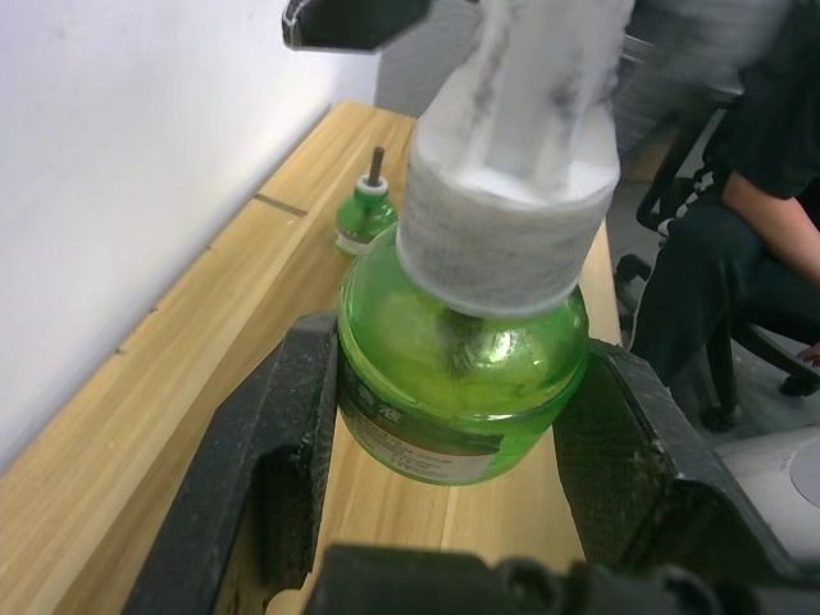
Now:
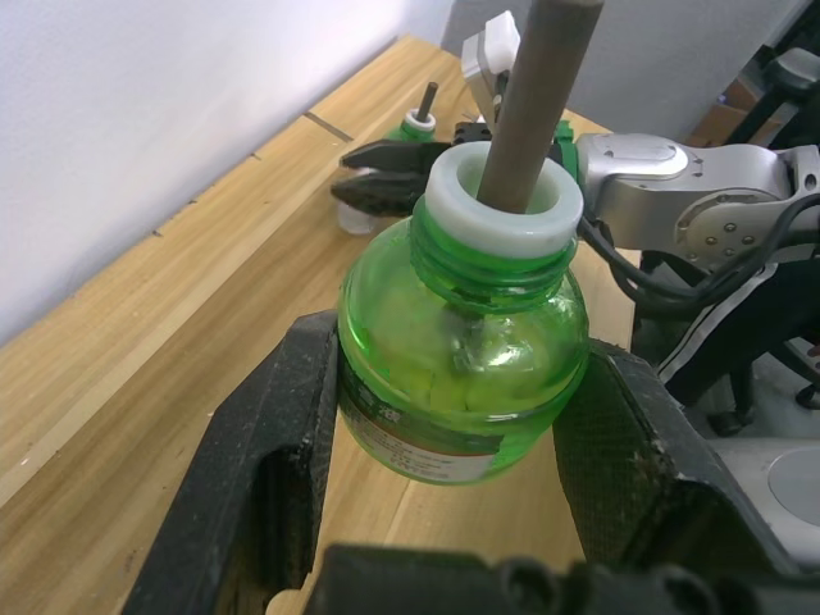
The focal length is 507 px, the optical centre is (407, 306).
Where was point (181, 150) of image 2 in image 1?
[133, 260]
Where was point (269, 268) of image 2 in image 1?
[247, 364]
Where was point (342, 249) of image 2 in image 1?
hidden
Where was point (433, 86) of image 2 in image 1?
[380, 151]
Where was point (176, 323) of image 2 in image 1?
[157, 446]
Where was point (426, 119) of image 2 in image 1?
[377, 183]
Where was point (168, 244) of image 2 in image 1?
[134, 360]
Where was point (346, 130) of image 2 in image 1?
[299, 204]
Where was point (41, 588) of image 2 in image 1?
out of view
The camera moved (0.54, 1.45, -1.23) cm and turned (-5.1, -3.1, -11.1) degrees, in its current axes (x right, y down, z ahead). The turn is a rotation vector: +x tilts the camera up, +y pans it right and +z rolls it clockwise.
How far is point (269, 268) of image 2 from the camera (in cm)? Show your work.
In image 1: (247, 364)
Lens distortion: small
Without the rotation = (247, 364) rotated by (5.1, 3.1, 11.1) degrees = (273, 290)
Disparity in y = 290 - 268 = 22 px
Pixels from centre = 290 - 306 = -16 px
Depth = (focal length · move down - pixels from centre · move ahead) / disparity = (507 · 1.45 - (-16) · (-1.23)) / 22 = (735.15 - 19.68) / 22 = 715.47 / 22 = 32.5 cm
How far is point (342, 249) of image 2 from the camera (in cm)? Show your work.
In image 1: hidden, so can't triangulate
Depth ≈ 33.9 cm
